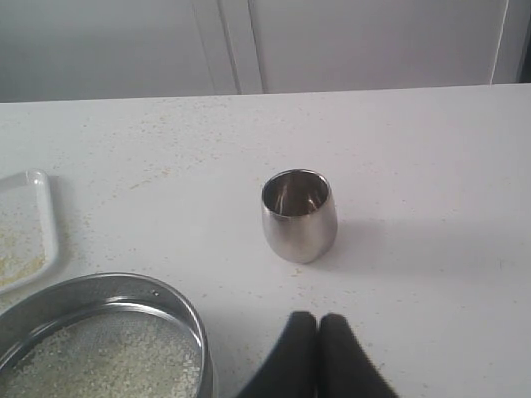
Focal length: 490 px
Prompt: Does a 5 cm opening suffice to grasp the small steel cup across its width? Answer in JSON.
Response: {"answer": false}

Prompt: Checking: how far is the white tray from my camera right now in centimetres? Answer in JSON.
Response: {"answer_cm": 55.4}

